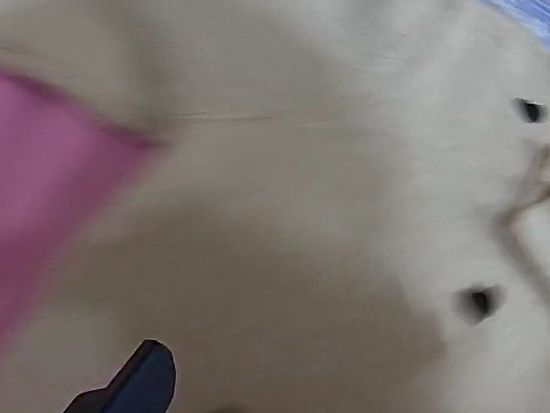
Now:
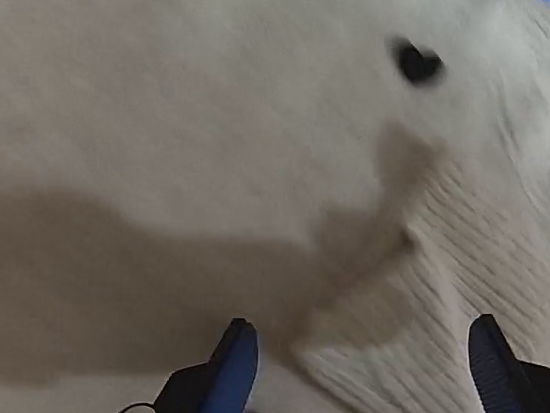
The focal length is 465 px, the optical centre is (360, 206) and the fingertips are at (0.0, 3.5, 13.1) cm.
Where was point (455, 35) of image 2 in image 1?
[548, 95]
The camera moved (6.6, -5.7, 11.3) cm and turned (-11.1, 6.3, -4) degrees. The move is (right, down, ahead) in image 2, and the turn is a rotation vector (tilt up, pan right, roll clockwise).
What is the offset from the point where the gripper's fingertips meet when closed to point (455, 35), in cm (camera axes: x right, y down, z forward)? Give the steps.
Same point in image 1: (548, 95)
Lens distortion: too large to triangulate
Estimated depth ~ 17.7 cm
Right of the camera ~ 3.9 cm
Down from the camera ~ -6.9 cm
Offset = (right, down, depth) - fingertips = (3.9, -6.9, 17.7) - (0.0, 3.5, 13.1) = (3.9, -10.4, 4.6) cm
Between the fingers? no
